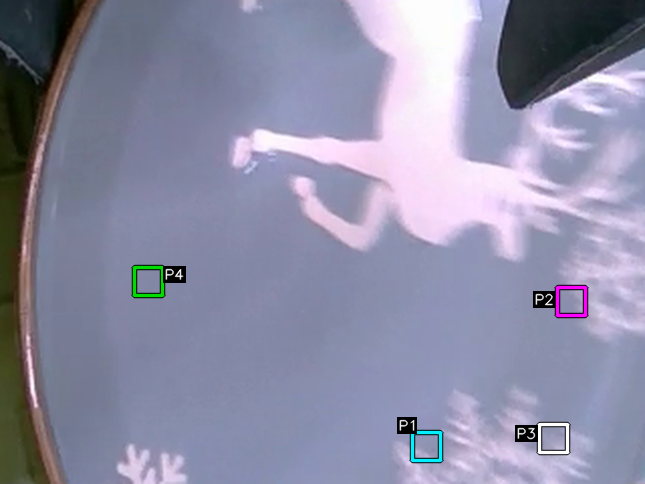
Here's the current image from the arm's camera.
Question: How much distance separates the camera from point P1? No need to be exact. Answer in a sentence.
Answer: The distance from the camera to point P1 comes out to 19 cm.

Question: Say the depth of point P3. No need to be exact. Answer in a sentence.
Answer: The distance from the camera to point P3 comes out to 22 cm.

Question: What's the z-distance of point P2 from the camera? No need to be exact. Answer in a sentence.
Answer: The distance from the camera to point P2 comes out to 22 cm.

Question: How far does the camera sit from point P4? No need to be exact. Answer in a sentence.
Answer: The range from the camera to point P4 is 13 cm.

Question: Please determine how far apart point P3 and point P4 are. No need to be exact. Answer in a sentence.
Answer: A string stretched from point P3 to point P4 would measure 13 cm.

